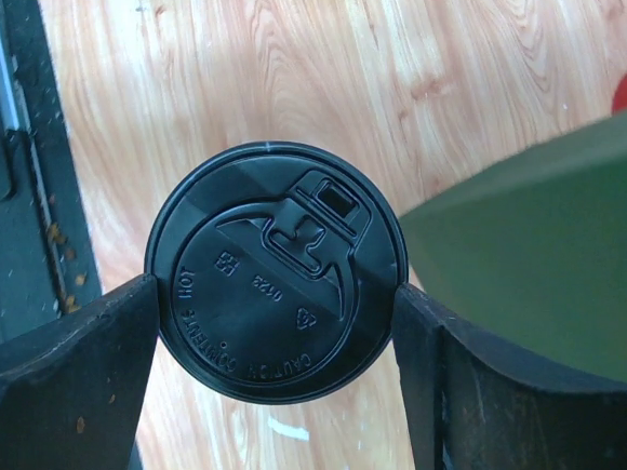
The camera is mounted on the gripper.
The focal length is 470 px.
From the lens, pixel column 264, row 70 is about 0.363 m away.
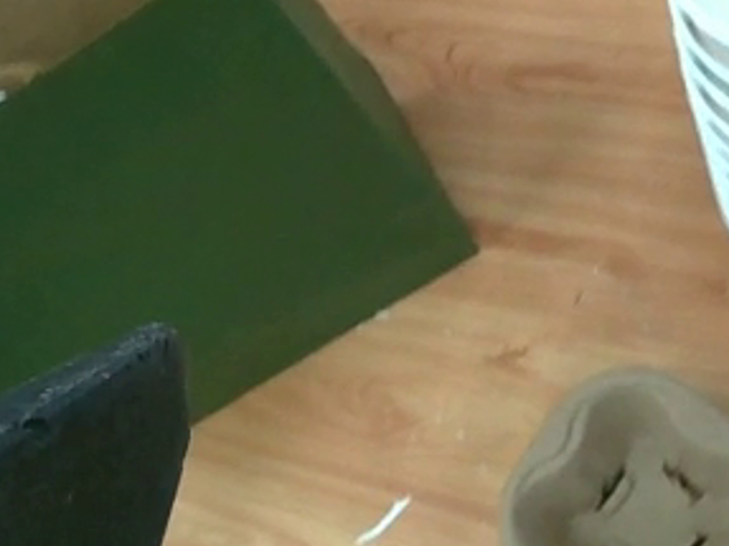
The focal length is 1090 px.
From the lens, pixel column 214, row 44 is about 0.375 m away.
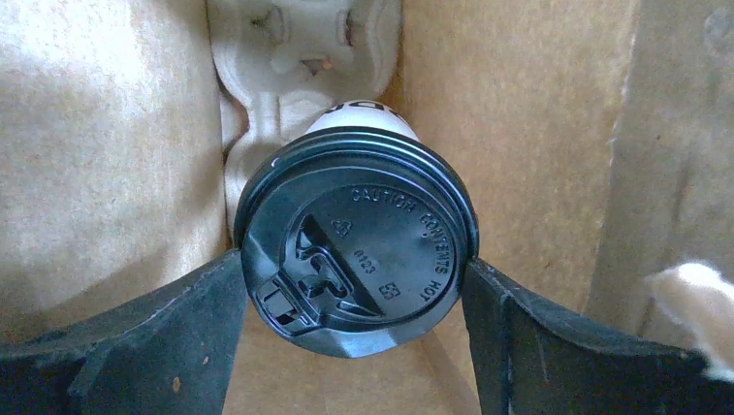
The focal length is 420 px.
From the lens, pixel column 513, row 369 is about 0.089 m away.
